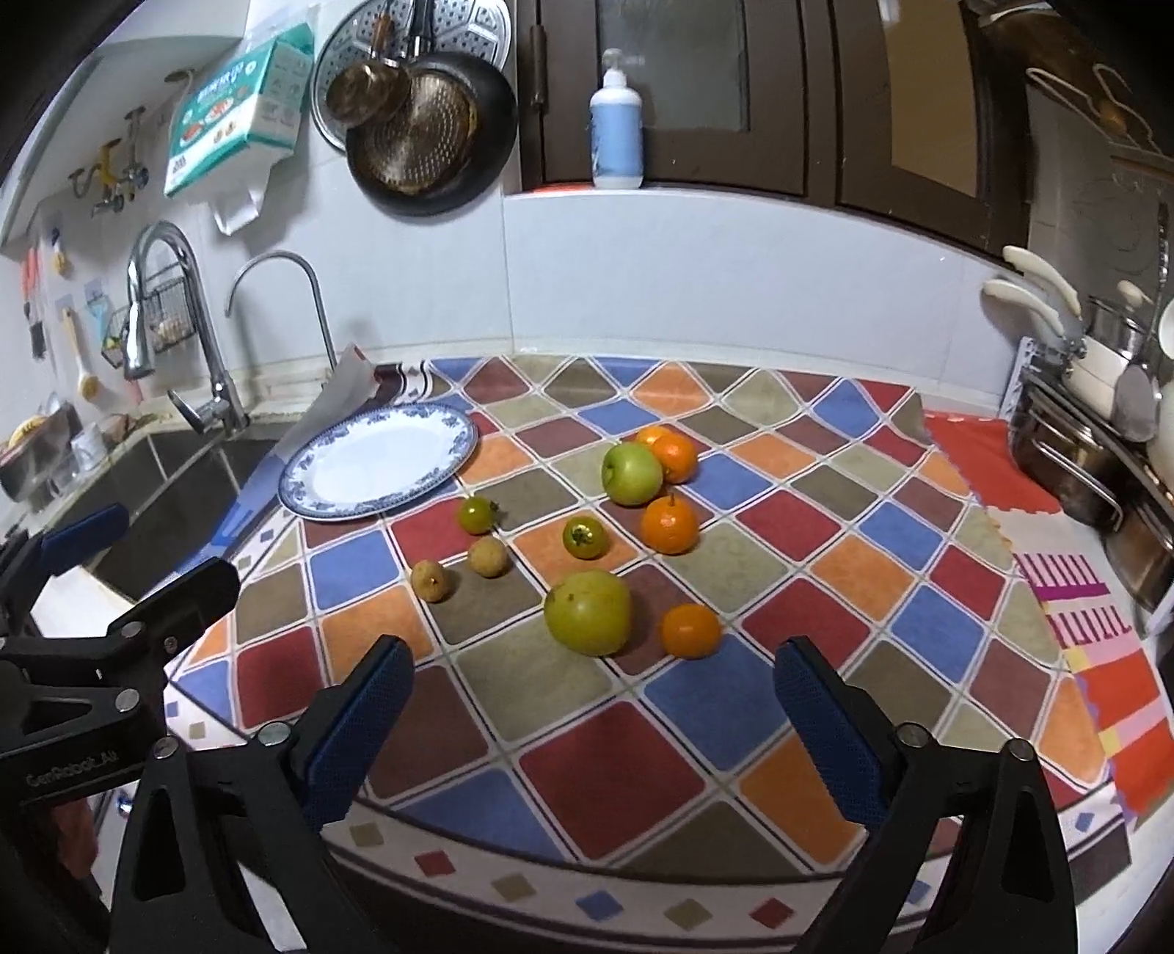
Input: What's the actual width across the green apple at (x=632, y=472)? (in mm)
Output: 48mm
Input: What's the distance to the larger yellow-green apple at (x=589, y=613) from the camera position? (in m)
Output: 0.232m
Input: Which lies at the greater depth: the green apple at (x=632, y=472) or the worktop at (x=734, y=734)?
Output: the green apple
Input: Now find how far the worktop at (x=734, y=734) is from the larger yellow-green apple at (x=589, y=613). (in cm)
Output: 10.2cm
